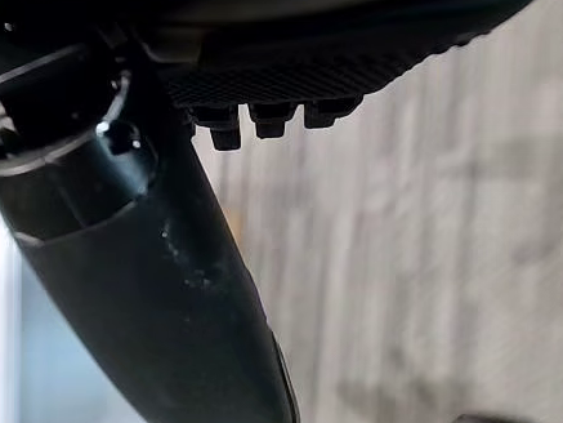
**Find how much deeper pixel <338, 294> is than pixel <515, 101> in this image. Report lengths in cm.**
roughly 12.0 cm

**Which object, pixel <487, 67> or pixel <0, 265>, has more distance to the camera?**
pixel <487, 67>

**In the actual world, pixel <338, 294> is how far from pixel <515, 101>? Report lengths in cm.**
roughly 37.4 cm

